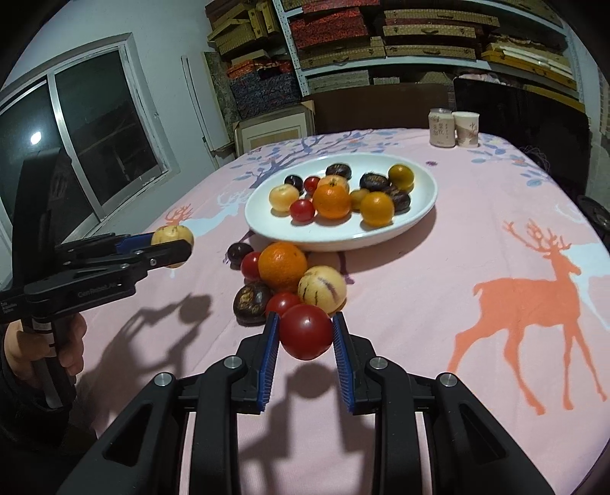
I'm wondering how far the point at (269, 356) is from the red tomato at (306, 331). Use mm. About 26 millimeters
the depth at the point at (409, 319)? Use mm. About 168 millimeters
depth of the dark chestnut at (252, 303)
Use mm. About 196 millimeters
Give me the range from the camera to the red tomato at (306, 331). Use mm. About 109 millimeters
